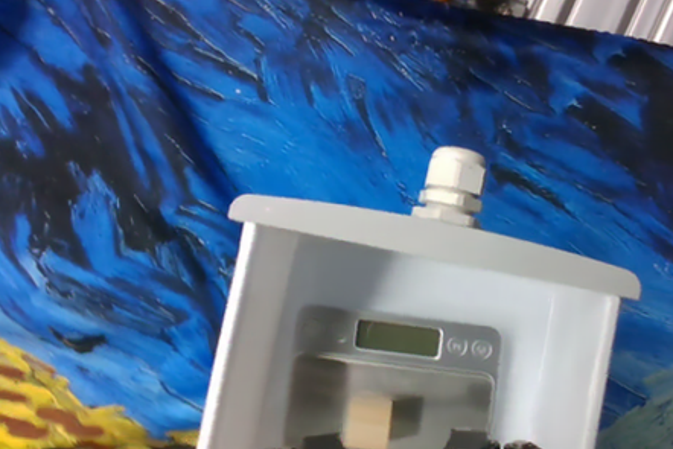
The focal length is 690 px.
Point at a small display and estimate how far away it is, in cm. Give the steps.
Location: (389, 337)
Edge pixels: (357, 333), (439, 343)
Apparent size = √((439 - 357)² + (343 - 333)²) = 83 px
True size ≈ 4.1 cm
Depth = focal length × true size / apparent size = 690 × 4.1 / 83 = 34.1 cm
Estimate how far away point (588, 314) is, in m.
0.295
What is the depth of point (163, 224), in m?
0.458
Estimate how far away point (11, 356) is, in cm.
46.3
